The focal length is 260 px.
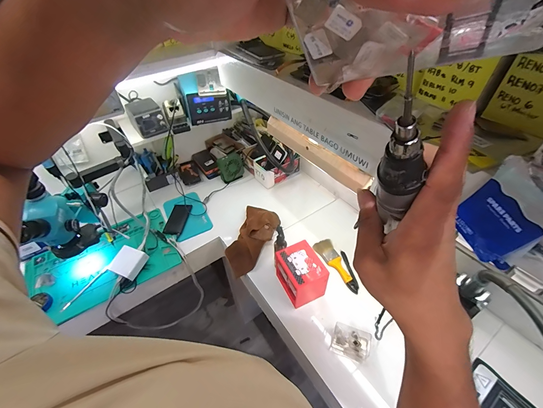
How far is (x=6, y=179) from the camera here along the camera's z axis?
0.21 meters

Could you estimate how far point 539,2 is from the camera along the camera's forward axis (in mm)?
79

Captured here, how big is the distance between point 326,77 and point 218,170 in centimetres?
104.6

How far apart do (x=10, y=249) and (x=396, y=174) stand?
0.928 ft

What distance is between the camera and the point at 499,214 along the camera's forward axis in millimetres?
297

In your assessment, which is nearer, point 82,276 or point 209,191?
point 82,276

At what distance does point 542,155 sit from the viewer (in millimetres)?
256

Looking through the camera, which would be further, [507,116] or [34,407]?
[507,116]

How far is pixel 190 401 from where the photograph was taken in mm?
225

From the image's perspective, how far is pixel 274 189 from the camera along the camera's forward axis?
108.9 centimetres

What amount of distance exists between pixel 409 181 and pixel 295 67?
0.47m

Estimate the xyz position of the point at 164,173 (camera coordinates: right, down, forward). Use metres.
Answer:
(-0.441, -0.126, 1.075)

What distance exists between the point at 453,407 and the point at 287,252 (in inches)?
20.30

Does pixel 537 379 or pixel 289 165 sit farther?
pixel 289 165

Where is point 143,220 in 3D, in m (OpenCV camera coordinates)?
(-0.480, 0.062, 0.973)

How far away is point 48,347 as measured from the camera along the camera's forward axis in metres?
0.20

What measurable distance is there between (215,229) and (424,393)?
78.9 centimetres

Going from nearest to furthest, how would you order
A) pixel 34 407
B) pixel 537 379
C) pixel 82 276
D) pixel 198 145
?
pixel 34 407 < pixel 537 379 < pixel 82 276 < pixel 198 145

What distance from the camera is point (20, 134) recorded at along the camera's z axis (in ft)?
0.65

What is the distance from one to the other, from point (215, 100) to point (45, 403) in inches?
33.36

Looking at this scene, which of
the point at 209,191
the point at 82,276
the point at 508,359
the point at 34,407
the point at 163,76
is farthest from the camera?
the point at 209,191

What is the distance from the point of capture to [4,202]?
7.95 inches

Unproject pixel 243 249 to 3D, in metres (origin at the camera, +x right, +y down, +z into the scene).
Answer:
(-0.088, 0.144, 0.821)
